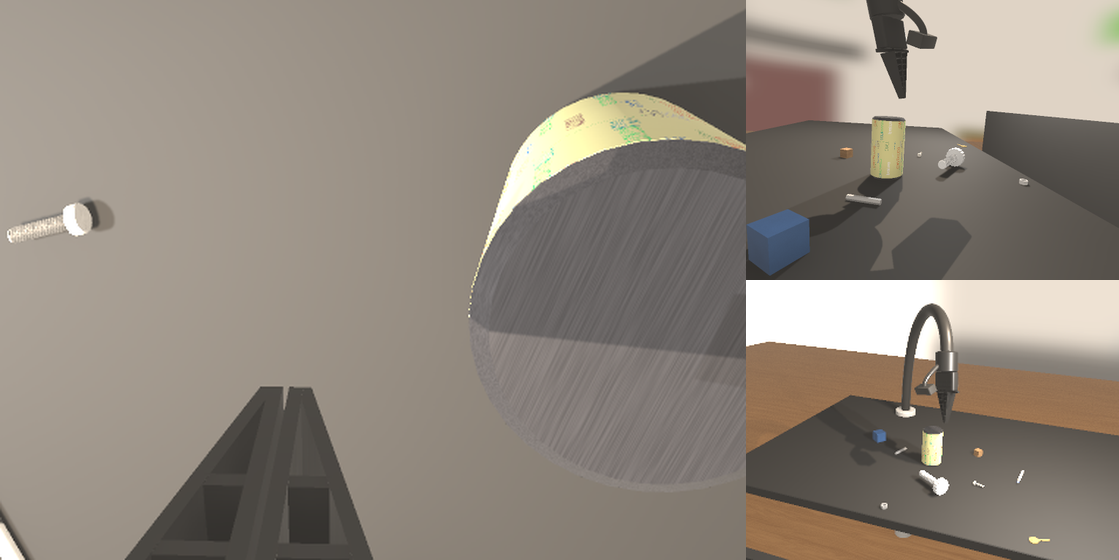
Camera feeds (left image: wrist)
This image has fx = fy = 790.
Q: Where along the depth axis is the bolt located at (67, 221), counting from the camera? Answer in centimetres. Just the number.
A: 28.2
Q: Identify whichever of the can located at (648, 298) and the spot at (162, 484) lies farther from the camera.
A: spot at (162, 484)
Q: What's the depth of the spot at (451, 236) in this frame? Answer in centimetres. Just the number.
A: 26.6
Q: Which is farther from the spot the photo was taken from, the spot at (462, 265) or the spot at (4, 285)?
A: spot at (4, 285)
